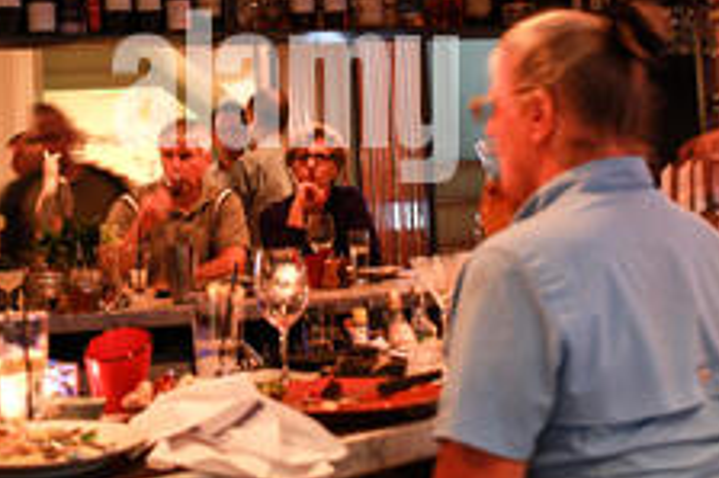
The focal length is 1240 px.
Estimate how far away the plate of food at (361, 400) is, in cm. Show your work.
Opposite edges: (281, 400), (438, 400)
Physical span ≈ 26.6 cm
Apparent span = 438 - 281 = 157 px
Distance from the camera = focal length * physical span / apparent span = 1240 * 26.6 / 157 = 210.1 cm
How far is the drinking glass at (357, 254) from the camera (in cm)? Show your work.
Opposite edges: (359, 230), (358, 281)
Physical span ≈ 17.8 cm
Apparent span = sqrt((359 - 358)^2 + (281 - 230)^2) = 51 px
Distance from the camera = focal length * physical span / apparent span = 1240 * 17.8 / 51 = 432.8 cm
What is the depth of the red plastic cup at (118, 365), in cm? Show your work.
Opposite edges: (118, 327), (118, 413)
Physical span ≈ 15.3 cm
Apparent span = 413 - 327 = 86 px
Distance from the camera = focal length * physical span / apparent span = 1240 * 15.3 / 86 = 220.6 cm
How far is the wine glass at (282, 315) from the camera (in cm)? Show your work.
Opposite edges: (282, 249), (282, 390)
Physical span ≈ 26.5 cm
Apparent span = 390 - 249 = 141 px
Distance from the camera = focal length * physical span / apparent span = 1240 * 26.5 / 141 = 233.0 cm
